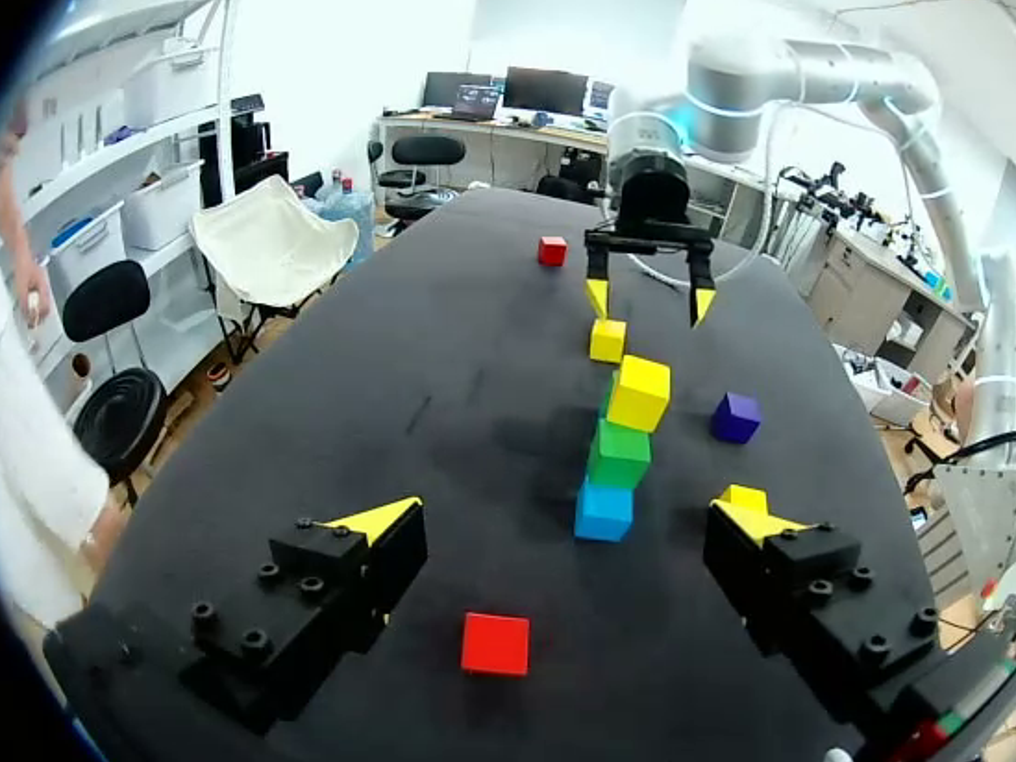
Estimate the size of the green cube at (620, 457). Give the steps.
Actual span ≈ 3.5 cm
Opposite edges: (591, 449), (648, 465)
Span in pixels = √((648 − 591)² + (465 − 449)²) = 59 px
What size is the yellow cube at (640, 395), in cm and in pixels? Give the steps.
Actual span ≈ 4.1 cm
Opposite edges: (631, 428), (650, 362)
Span in pixels = √((650 − 631)² + (428 − 362)²) = 69 px
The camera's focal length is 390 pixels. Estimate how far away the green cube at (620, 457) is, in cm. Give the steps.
Distance from the camera = focal length × actual span ÷ span in pixels = 390 × 3.5 ÷ 59 = 23.1 cm
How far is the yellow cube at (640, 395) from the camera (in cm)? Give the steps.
Distance from the camera = focal length × actual span ÷ span in pixels = 390 × 4.1 ÷ 69 = 23.2 cm
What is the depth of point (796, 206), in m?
2.16
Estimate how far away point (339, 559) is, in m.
0.06
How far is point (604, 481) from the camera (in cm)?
22.8
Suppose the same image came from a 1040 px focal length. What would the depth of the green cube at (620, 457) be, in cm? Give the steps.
Distance from the camera = focal length × actual span ÷ span in pixels = 1040 × 3.5 ÷ 59 = 61.7 cm
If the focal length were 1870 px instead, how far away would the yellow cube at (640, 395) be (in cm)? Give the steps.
Distance from the camera = focal length × actual span ÷ span in pixels = 1870 × 4.1 ÷ 69 = 111.1 cm
